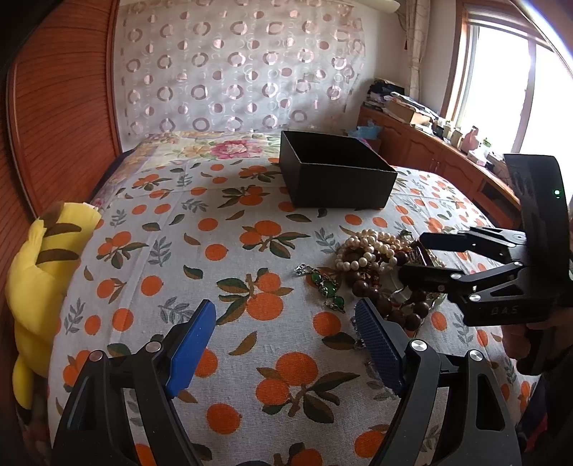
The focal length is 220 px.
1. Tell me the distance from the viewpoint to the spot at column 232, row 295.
Around 16.3 cm.
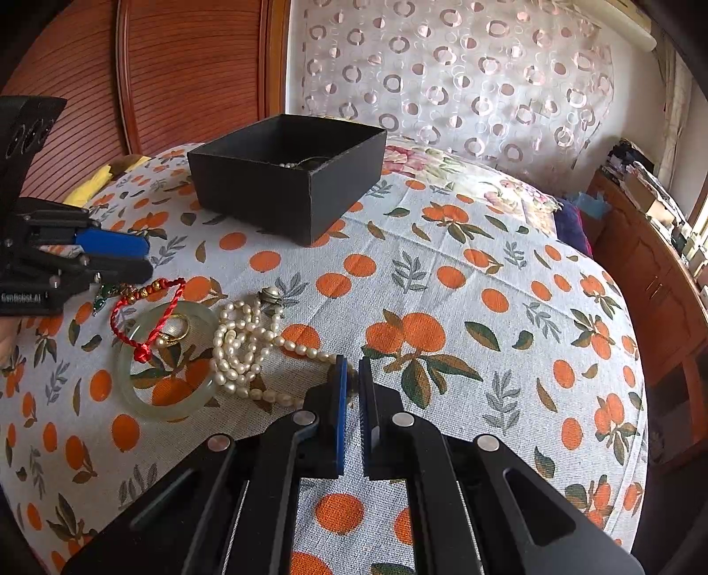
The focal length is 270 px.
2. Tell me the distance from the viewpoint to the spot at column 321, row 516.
Around 8.4 cm.
